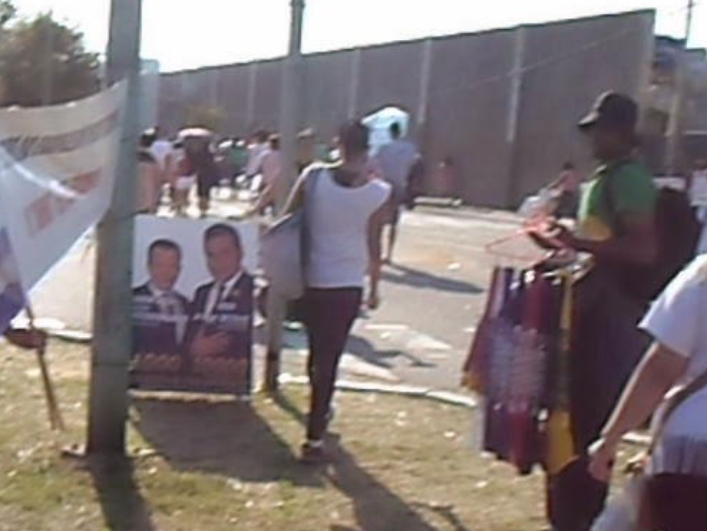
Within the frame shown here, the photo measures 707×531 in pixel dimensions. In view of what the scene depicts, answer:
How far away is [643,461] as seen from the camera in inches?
171

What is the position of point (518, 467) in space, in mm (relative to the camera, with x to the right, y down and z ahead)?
(663, 818, 6041)

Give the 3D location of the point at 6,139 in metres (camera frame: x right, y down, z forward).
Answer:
(-1.38, -0.51, 5.80)

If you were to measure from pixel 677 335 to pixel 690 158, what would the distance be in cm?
3657

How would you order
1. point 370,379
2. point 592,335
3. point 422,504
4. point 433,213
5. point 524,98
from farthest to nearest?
point 524,98, point 433,213, point 370,379, point 422,504, point 592,335

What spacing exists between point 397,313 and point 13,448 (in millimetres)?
7559

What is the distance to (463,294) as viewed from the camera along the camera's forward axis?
16412mm

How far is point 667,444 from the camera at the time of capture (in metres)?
4.01

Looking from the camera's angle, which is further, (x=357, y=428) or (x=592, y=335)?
(x=357, y=428)

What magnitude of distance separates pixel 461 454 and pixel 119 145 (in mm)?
2419

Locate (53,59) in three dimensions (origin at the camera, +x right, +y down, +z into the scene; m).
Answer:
(-11.87, -8.19, 58.01)

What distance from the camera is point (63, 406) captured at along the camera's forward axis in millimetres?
8369

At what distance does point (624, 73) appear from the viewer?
46424mm

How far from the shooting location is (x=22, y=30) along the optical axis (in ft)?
194

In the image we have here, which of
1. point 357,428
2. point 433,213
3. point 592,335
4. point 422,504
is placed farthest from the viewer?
point 433,213

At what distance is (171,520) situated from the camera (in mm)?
6145

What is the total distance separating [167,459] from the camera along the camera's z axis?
23.8 feet

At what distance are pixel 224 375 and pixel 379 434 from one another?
40.6 inches

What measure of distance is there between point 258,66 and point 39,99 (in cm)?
1845

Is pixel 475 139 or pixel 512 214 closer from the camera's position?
pixel 512 214

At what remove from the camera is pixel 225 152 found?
128 ft

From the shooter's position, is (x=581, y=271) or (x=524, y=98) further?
(x=524, y=98)

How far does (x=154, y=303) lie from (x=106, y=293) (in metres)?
1.52
